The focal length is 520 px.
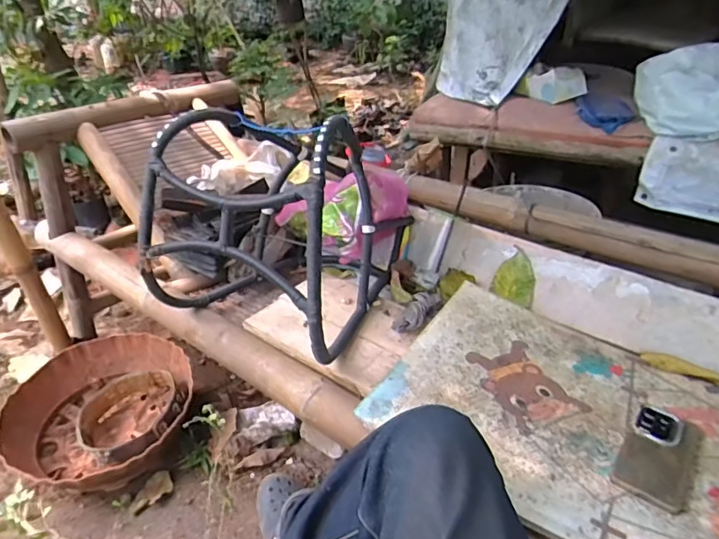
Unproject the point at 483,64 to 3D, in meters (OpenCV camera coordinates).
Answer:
(0.384, -0.637, 1.620)

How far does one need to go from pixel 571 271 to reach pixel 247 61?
6.866 ft

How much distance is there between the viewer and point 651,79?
1313mm

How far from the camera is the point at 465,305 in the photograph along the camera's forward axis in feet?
3.031

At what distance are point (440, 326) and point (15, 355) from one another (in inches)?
45.87

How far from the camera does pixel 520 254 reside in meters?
1.011

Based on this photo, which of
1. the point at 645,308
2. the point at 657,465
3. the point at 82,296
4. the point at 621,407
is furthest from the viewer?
the point at 82,296

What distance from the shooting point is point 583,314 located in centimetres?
95.0

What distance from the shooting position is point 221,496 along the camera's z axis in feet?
3.199

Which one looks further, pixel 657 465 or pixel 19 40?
pixel 19 40

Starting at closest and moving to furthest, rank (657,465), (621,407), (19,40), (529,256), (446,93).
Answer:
(657,465)
(621,407)
(529,256)
(446,93)
(19,40)

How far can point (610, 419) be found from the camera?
2.456 feet

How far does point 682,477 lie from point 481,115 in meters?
1.155

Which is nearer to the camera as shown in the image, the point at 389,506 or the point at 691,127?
the point at 389,506

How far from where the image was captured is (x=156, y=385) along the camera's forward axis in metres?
1.190

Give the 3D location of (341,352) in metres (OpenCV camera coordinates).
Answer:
(-0.029, 0.137, 0.846)

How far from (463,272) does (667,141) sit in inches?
28.00

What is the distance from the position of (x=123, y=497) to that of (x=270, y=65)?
204.9 centimetres

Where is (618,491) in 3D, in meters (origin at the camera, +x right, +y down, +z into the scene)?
(0.314, 0.270, 0.639)

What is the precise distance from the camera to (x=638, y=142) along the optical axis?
134.3cm

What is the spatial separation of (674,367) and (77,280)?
1.291 meters

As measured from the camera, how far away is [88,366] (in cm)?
121.2

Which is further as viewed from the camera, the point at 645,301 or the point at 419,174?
the point at 419,174
